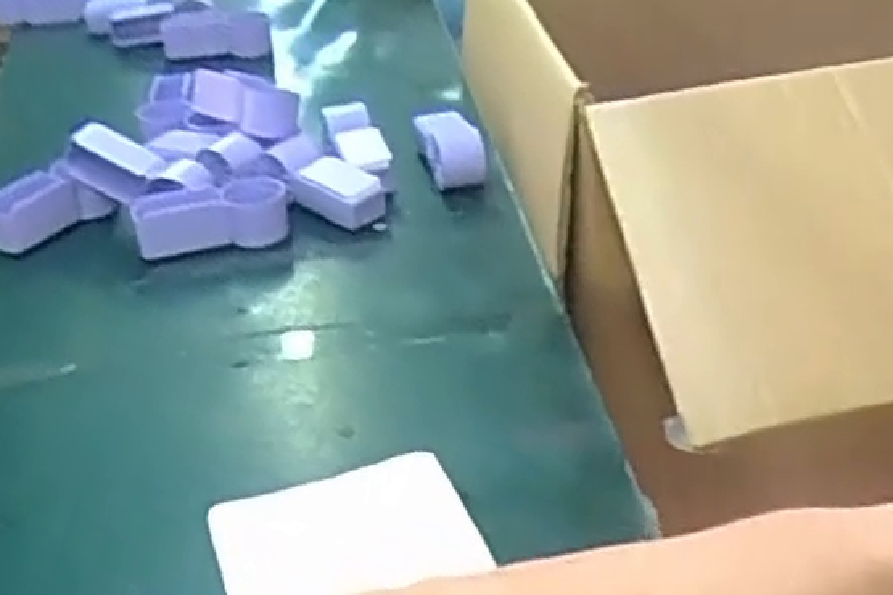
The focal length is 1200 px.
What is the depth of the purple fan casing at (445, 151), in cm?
85.6
